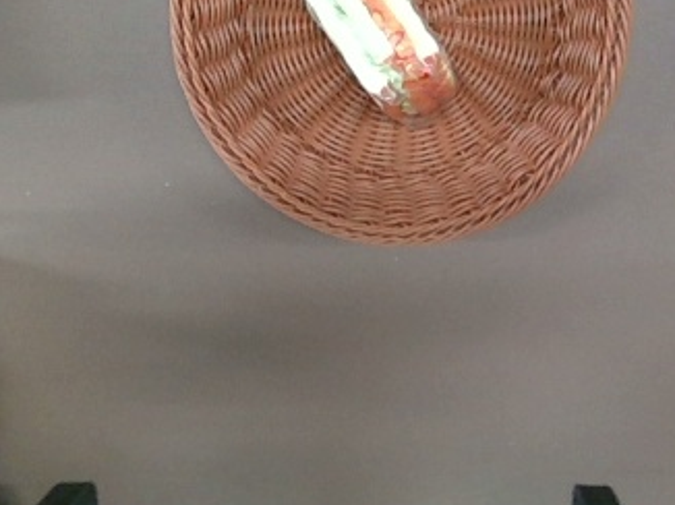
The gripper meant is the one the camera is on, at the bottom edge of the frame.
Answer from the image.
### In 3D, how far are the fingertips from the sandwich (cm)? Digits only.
35.2

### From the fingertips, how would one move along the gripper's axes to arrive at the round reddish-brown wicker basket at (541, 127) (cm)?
right 11.1, then up 6.4, then forward 40.7

